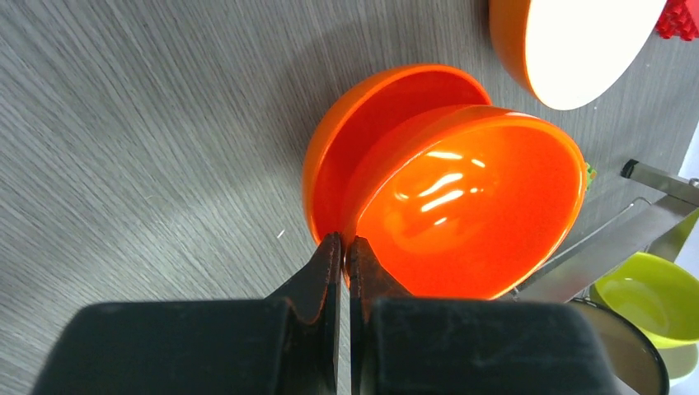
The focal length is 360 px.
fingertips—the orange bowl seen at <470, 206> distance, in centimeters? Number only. 8.0
